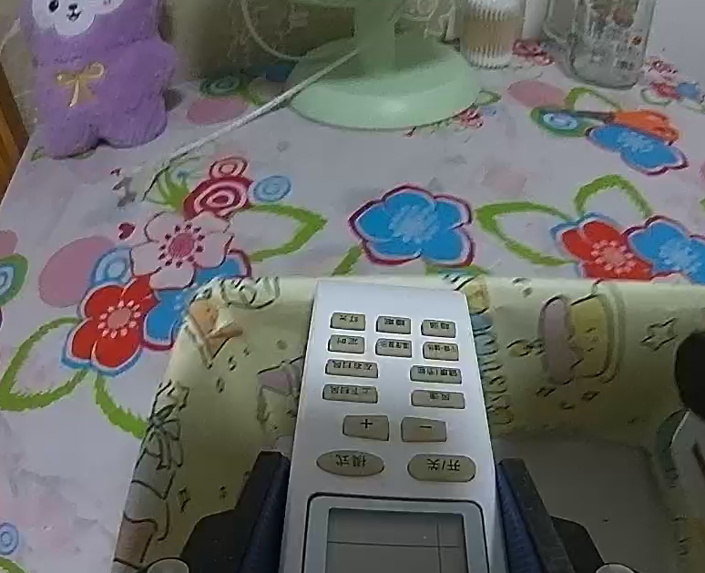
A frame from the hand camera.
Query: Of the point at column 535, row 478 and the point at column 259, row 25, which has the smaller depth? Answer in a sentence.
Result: Comparing the point at column 535, row 478 with the point at column 259, row 25, the nearer to the camera is the point at column 535, row 478.
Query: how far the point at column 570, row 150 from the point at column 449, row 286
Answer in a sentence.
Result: The actual distance between the point at column 570, row 150 and the point at column 449, row 286 is close to 29.6 centimetres.
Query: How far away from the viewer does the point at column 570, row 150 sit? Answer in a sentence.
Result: The photo places the point at column 570, row 150 at a depth of 40.3 centimetres.
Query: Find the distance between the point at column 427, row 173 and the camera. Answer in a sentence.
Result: The distance from the camera to the point at column 427, row 173 is 38.6 centimetres.
